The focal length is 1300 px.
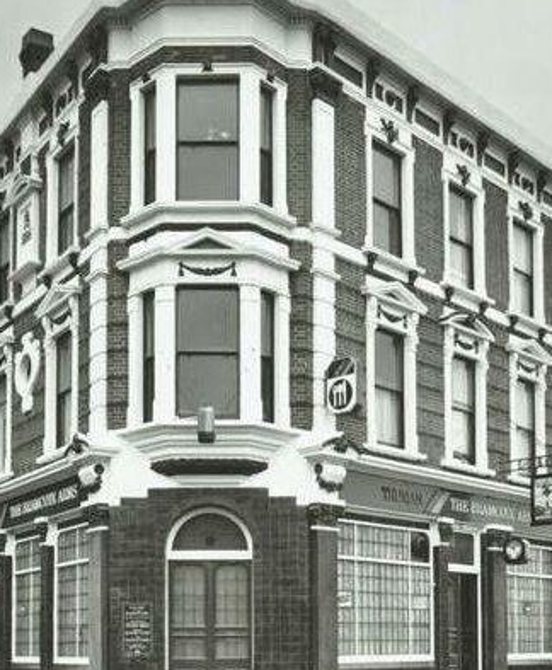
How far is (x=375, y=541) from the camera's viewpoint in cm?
2289

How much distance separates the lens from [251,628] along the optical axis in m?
20.7

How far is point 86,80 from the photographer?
23.6 m

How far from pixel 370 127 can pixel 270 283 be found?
429cm

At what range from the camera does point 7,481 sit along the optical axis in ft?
85.7

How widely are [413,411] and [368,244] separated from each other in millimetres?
3226

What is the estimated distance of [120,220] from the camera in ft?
72.8

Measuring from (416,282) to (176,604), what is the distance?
7803 millimetres

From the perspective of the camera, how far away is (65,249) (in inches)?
968

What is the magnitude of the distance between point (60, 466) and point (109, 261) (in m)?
3.67

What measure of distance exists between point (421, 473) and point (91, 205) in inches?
300

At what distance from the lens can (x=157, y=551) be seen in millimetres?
20861

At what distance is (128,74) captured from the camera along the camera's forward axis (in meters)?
22.7

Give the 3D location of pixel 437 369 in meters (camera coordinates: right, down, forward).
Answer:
(3.11, 0.66, 25.05)

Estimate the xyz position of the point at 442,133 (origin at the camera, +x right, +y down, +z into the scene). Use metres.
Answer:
(3.32, -4.01, 26.05)

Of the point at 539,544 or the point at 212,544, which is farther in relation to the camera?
the point at 539,544

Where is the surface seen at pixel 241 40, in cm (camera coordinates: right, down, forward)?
(-58, -491, 2188)

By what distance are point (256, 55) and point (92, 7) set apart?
130 inches

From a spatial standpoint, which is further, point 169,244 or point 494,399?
point 494,399

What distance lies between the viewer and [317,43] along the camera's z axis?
22813 mm
